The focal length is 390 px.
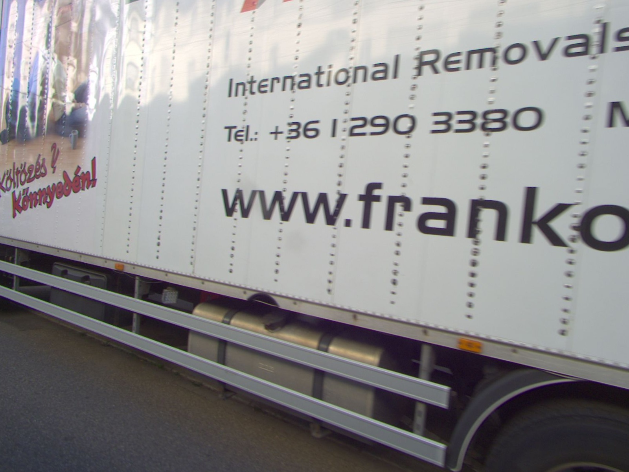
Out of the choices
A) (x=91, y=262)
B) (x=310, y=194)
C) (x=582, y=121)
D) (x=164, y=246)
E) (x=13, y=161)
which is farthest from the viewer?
(x=13, y=161)

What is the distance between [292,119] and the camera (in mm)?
2463

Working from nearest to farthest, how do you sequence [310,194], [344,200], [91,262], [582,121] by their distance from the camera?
[582,121], [344,200], [310,194], [91,262]

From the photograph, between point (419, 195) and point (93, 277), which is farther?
point (93, 277)

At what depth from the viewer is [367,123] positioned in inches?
85.2

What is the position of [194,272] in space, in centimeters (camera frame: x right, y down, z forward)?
(-87, 26, 289)

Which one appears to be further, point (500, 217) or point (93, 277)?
point (93, 277)

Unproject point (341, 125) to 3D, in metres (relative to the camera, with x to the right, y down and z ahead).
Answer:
(0.16, -0.62, 2.27)

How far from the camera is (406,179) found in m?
2.05

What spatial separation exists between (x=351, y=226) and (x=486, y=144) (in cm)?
82

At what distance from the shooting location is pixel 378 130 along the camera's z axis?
2133 mm

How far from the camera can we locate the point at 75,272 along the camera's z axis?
3.92 meters

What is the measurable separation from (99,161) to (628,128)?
12.5ft

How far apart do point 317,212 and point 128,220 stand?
6.25 feet

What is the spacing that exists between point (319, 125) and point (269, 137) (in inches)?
15.7

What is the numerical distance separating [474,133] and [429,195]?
14.3 inches

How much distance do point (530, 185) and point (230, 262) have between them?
6.20 ft

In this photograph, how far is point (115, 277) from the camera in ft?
12.0

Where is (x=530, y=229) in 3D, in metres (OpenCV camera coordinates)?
(0.98, -0.03, 1.70)

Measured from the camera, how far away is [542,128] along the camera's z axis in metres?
1.70

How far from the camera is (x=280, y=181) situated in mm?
2521

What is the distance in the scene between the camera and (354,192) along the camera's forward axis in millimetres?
2216

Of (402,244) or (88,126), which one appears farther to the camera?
(88,126)
